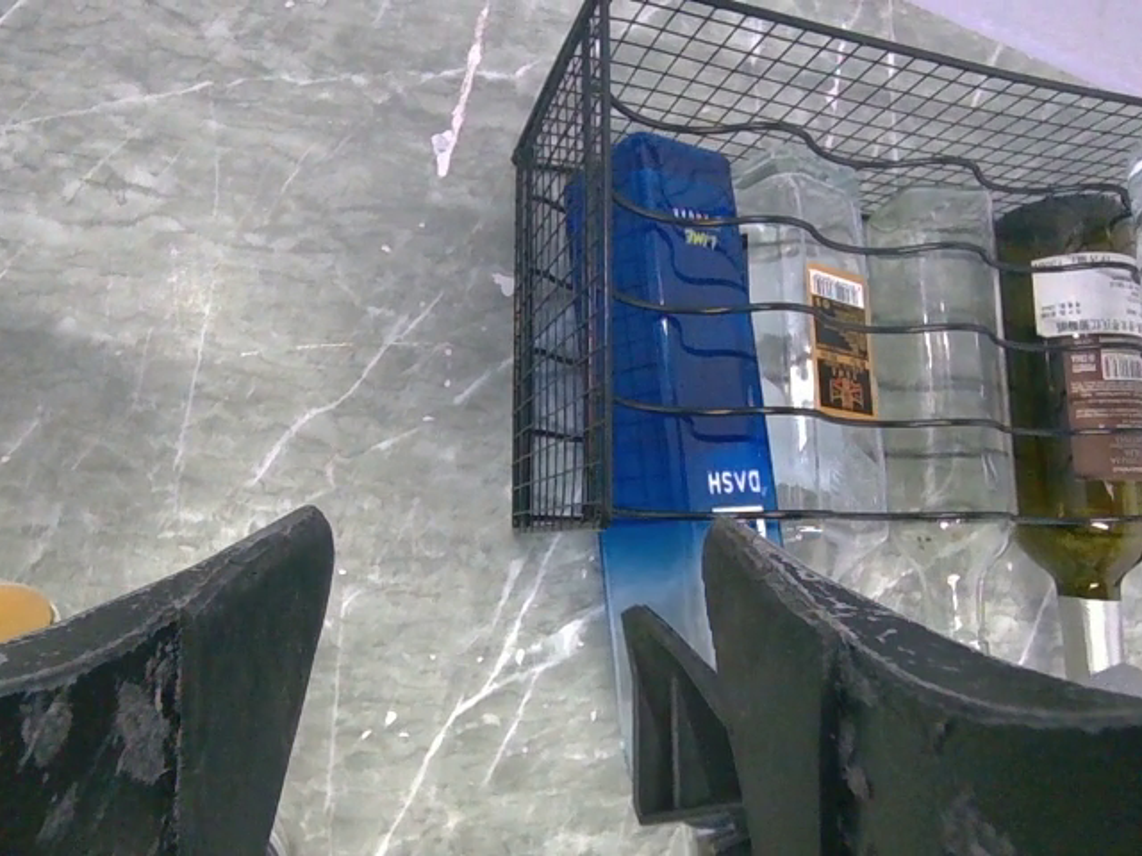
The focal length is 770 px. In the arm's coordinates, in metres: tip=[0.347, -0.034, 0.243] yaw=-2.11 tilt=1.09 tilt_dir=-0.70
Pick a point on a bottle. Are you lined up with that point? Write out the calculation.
Bottle: pixel (1087, 473)
Where the gripper would land if lowered straight down: (394, 552)
Error right in the picture ≈ 0.352 m
Error up in the picture ≈ 0.044 m
Picture right, in the arm's axes = (cos(yaw), sin(yaw)) = (cos(-2.11), sin(-2.11)) = (-0.513, -0.858)
Picture up, in the arm's axes = (-sin(yaw), cos(yaw)) = (0.858, -0.513)
Move = error right × picture right + error up × picture up = 0.352 × (-0.513, -0.858) + 0.044 × (0.858, -0.513) = (-0.143, -0.325) m
Goal = tip + move = (0.347, -0.034) + (-0.143, -0.325) = (0.204, -0.359) m
Distance to move = √((-0.143)² + (-0.325)²) = 0.355 m
Lined up (within 0.02 m)? 0.355 ≥ 0.02, so no
